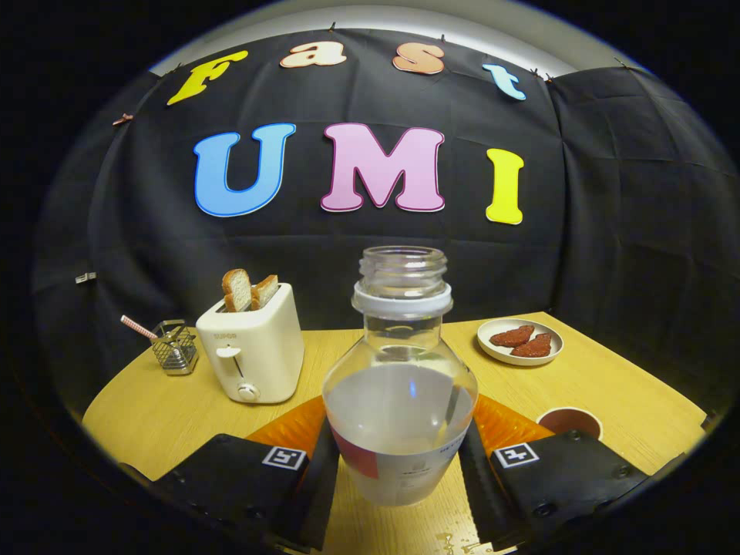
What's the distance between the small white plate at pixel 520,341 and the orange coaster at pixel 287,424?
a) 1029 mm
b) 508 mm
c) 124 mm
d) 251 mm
b
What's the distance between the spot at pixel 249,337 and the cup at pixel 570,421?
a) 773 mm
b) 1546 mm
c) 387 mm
c
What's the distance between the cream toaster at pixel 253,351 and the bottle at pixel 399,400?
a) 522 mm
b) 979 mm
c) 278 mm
c
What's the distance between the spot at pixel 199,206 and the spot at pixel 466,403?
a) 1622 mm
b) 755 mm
b
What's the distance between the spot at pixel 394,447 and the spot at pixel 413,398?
24 mm
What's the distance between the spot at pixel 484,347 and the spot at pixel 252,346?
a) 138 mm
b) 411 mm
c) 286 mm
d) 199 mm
b
